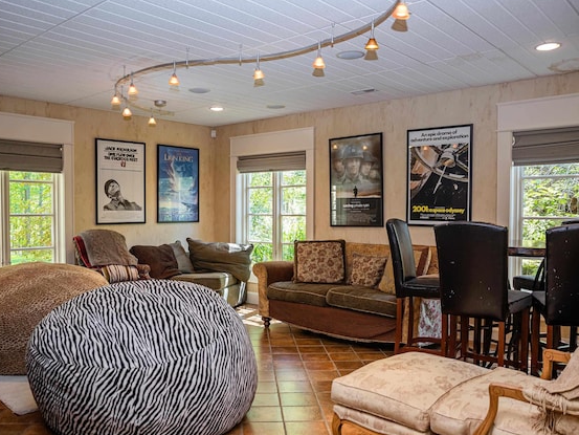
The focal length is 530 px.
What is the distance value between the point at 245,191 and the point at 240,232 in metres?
0.58

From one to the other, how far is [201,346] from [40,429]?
44.5 inches

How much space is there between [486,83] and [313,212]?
2476 mm

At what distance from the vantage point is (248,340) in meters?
3.18

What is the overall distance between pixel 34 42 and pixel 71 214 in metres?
2.68

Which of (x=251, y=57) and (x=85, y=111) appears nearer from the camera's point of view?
(x=251, y=57)

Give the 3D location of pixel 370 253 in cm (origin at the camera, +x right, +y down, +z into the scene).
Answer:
(86, 38, 562)

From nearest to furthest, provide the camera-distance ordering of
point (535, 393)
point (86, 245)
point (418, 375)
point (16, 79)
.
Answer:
point (535, 393), point (418, 375), point (16, 79), point (86, 245)

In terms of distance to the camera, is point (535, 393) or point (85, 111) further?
point (85, 111)

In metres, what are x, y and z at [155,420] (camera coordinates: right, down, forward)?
(-0.68, 1.03, 2.69)

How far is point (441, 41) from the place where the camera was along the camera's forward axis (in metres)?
3.69

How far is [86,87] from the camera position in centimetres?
515

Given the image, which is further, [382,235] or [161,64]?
[382,235]

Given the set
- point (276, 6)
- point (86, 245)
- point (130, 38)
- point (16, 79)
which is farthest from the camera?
point (86, 245)

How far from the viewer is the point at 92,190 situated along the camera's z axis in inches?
248

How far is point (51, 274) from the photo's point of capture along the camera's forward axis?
4.19 m

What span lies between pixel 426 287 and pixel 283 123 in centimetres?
372

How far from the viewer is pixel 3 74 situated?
473 cm

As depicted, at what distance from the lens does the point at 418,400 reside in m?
2.34

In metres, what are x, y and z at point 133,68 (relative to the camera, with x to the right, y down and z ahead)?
(-1.29, -1.23, 4.45)

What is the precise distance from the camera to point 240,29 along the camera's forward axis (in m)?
3.48

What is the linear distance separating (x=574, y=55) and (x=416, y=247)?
2133 millimetres

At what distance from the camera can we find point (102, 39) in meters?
3.68
